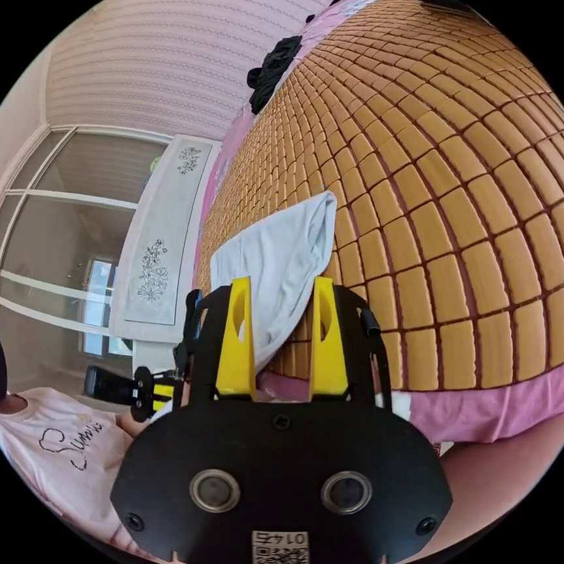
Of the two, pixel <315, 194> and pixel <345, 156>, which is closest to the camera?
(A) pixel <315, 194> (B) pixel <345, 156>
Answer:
B
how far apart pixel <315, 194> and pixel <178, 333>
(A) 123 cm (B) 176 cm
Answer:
A
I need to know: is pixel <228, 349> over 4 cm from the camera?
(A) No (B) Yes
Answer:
B
